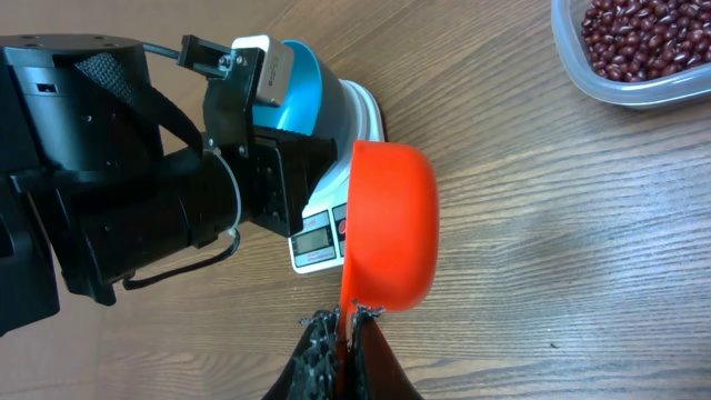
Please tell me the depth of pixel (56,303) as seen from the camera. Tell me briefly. Roughly 6.7 inches.
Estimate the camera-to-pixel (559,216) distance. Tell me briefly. It's 10.8 inches away.
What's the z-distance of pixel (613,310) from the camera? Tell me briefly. I'd say 9.6 inches.
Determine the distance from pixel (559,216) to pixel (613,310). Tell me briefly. Approximately 2.9 inches.
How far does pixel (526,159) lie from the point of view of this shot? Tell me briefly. About 11.8 inches from the camera.
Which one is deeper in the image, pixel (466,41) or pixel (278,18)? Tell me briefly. That would be pixel (278,18).
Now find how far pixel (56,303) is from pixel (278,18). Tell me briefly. About 21.6 inches, straight-line.
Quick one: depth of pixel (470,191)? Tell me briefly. 12.8 inches, roughly.
